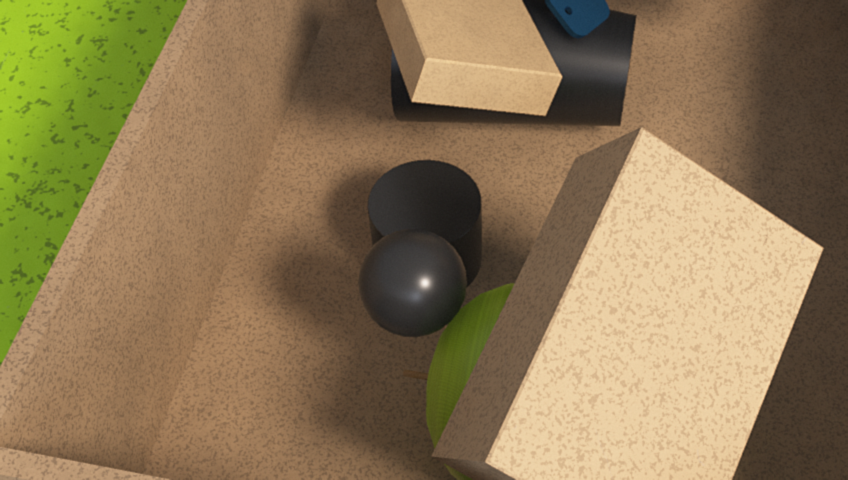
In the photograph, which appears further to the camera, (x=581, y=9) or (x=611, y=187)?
(x=581, y=9)

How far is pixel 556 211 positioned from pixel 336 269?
0.157 m

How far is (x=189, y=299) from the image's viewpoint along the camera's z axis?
18.56 inches

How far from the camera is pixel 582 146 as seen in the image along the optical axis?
1.786 feet

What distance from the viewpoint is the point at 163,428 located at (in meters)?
0.461

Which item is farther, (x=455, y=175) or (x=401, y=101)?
(x=401, y=101)

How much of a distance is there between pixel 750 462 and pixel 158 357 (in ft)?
0.778

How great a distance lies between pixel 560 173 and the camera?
53.5cm

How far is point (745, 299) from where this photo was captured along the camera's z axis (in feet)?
1.147

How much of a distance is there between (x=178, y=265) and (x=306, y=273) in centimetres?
7.0

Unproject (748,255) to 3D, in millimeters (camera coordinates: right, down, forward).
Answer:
(102, 5, 352)

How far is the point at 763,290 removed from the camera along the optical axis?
1.156 feet

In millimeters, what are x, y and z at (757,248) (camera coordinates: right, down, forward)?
(105, 3, 354)

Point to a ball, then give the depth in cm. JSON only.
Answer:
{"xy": [412, 283], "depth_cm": 39.4}

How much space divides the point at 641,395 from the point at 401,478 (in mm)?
141

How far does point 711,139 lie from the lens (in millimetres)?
544

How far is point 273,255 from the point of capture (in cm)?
51.3

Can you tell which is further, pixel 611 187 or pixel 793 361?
pixel 793 361
